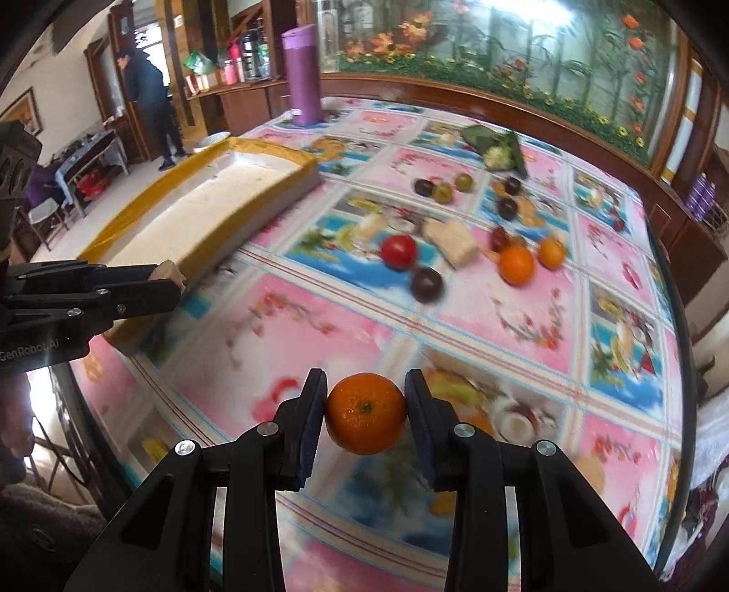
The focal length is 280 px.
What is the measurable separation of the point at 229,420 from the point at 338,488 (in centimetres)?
8.3

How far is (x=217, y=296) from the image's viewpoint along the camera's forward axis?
0.219m

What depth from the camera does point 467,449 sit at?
0.067m

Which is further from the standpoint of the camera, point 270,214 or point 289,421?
point 270,214

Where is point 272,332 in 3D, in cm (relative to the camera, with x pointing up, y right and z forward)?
(-2.1, -6.6, 19.9)

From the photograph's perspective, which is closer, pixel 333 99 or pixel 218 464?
pixel 218 464

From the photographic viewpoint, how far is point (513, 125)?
0.892m

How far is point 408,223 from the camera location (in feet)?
0.879

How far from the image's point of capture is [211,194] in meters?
0.319

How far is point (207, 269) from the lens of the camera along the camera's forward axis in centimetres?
22.6

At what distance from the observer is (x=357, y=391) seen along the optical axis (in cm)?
10.5

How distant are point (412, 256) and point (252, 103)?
5.266 feet

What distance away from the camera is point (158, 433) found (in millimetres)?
144

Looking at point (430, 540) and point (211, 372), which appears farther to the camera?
point (211, 372)

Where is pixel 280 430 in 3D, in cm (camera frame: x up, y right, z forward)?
(-3.8, -2.4, 7.5)

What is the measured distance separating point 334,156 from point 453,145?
0.205 meters

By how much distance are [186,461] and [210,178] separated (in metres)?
0.409

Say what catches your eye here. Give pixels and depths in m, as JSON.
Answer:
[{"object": "bright orange mandarin", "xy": [366, 413], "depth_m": 0.099}, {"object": "red tomato", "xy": [399, 251], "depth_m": 0.216}, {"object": "dark purple plum", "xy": [426, 283], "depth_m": 0.202}, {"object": "pale beige block", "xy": [454, 240], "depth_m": 0.219}]
